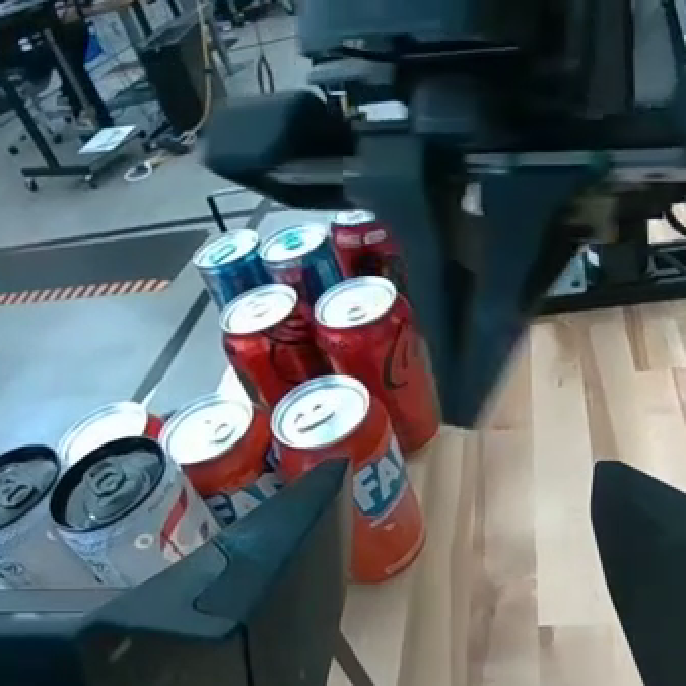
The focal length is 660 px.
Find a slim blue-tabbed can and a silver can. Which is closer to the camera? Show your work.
Slim blue-tabbed can: pixel (230, 264), depth ≈ 48.6 cm
Silver can: pixel (130, 516), depth ≈ 28.1 cm
Comparison: 28.1 < 48.6
Closer: silver can
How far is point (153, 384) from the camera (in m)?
2.219
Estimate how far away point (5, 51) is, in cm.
373.1
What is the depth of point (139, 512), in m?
0.282
